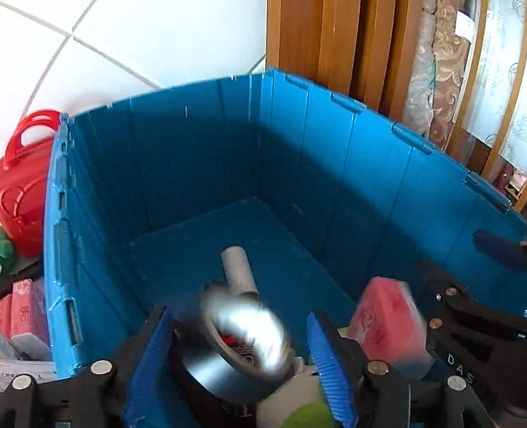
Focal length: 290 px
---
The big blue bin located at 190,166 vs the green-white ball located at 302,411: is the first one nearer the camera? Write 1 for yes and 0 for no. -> 0
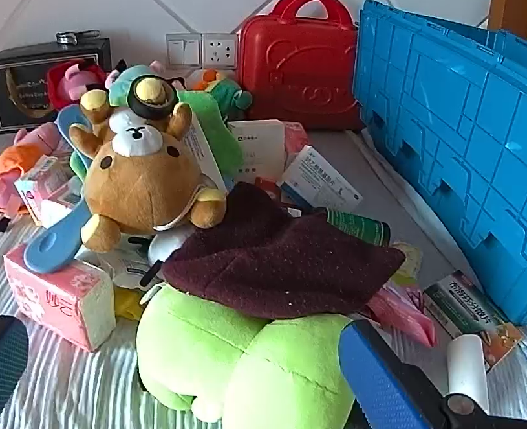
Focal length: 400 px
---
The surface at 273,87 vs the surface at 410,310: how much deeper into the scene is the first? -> 36.6 cm
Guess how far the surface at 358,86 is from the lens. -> 73.8 cm
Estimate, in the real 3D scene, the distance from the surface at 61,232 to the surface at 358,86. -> 60.2 cm
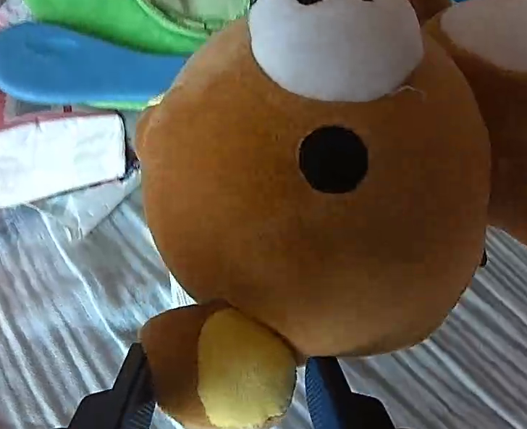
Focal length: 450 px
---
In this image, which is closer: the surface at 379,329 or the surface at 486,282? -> The surface at 379,329
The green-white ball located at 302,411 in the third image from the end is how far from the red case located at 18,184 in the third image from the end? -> 57.9 cm
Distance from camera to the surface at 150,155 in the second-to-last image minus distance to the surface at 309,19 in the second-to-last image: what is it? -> -41.1 cm
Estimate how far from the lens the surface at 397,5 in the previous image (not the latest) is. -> 91.5 cm
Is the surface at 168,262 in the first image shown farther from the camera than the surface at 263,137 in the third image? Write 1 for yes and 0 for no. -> 1
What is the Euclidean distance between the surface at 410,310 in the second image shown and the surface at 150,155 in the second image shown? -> 32.8 cm
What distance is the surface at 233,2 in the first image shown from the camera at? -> 53.6 cm
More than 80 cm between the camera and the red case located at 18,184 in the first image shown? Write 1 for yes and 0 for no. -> 0
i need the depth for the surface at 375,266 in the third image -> 9.2 cm
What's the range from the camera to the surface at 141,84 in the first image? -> 55.8 cm
